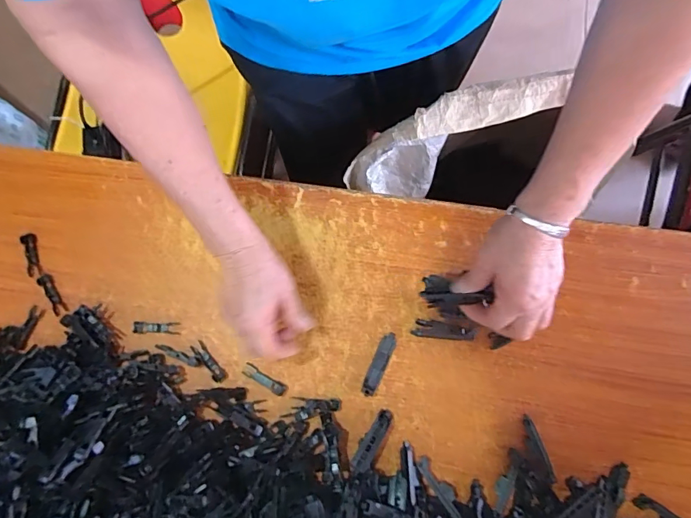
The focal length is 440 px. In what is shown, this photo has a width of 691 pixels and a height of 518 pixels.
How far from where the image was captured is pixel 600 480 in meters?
0.48

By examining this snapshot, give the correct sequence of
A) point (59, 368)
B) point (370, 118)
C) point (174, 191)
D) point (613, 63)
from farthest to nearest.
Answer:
point (370, 118) → point (59, 368) → point (174, 191) → point (613, 63)

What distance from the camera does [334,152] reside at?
2.102ft

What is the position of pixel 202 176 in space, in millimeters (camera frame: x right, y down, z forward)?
(-126, -73, 384)

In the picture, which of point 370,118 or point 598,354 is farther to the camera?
point 370,118

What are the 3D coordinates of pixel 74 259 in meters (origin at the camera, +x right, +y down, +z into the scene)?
(-0.342, 0.001, 0.550)

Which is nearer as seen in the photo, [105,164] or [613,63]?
[613,63]

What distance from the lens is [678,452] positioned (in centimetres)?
49.2

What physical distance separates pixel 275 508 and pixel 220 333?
200 millimetres

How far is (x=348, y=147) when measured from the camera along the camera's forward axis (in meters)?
0.64

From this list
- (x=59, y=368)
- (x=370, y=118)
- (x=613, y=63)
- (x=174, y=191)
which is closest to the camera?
(x=613, y=63)

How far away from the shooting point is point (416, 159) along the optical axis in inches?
24.80

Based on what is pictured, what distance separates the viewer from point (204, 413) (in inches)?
19.96

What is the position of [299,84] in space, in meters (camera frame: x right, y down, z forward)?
(-0.065, -0.246, 0.617)

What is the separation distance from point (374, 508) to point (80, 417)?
324 millimetres

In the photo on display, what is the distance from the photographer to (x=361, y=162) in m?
0.59

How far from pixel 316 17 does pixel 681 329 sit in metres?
0.52

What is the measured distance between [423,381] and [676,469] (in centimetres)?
29.6

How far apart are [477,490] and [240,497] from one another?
25.6 centimetres

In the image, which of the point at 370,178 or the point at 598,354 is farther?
the point at 370,178

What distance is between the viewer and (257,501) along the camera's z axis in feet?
1.46

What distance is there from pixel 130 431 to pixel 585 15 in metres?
1.44

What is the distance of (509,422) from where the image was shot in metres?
0.50
